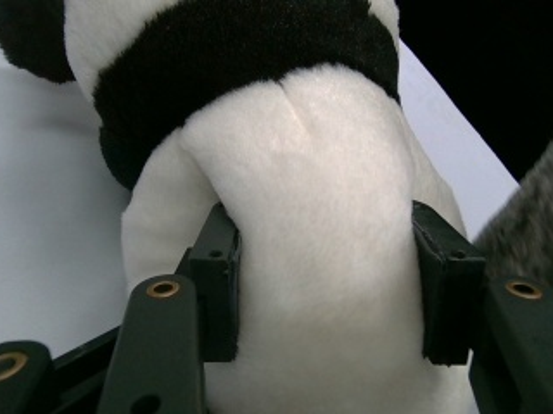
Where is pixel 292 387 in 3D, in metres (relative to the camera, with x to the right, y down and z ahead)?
(0.004, 0.039, 0.081)

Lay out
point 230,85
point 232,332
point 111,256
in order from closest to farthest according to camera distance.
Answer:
point 232,332 → point 230,85 → point 111,256

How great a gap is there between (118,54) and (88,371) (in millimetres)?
87

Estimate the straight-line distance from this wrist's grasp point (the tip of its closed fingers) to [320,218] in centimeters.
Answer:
3.3

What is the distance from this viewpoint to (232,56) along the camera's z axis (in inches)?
4.20

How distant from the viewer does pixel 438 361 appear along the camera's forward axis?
78 mm

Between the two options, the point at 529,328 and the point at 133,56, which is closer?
the point at 529,328

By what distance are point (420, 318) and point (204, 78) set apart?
8.8cm

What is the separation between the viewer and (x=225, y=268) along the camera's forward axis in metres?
0.073

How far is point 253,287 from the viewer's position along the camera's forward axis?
82mm

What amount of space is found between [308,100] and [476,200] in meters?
0.339

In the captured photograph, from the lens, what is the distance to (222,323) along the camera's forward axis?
0.075 meters

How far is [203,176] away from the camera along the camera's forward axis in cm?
9.2

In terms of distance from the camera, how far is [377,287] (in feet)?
0.258

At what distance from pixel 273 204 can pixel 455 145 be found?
387mm

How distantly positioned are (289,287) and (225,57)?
0.227 ft

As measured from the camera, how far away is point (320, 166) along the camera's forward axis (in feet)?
0.270

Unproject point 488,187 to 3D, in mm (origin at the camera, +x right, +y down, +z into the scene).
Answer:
(227, -21, 395)

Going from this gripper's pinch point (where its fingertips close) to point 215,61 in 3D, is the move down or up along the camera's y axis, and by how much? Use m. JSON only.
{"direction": "up", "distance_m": 0.051}

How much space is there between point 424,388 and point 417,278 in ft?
0.088

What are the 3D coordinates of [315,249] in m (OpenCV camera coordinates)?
(0.008, 0.009, 0.080)

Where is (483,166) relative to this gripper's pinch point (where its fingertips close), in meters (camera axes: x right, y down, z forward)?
(0.221, -0.053, 0.302)

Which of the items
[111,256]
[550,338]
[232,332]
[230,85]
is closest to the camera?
[550,338]

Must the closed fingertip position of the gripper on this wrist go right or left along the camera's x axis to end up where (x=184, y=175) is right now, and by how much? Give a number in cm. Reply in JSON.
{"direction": "left", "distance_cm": 3.5}

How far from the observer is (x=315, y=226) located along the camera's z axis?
0.080 metres

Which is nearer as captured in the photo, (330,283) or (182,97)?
(330,283)

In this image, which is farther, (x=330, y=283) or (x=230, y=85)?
(x=230, y=85)
